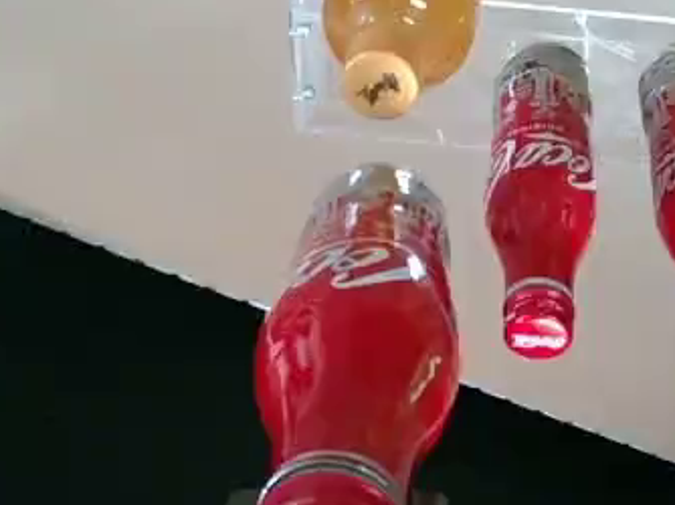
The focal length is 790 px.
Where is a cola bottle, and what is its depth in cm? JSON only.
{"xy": [358, 346], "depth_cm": 16.5}
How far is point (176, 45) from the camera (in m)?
0.637
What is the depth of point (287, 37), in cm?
61.6
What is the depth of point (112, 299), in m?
0.812
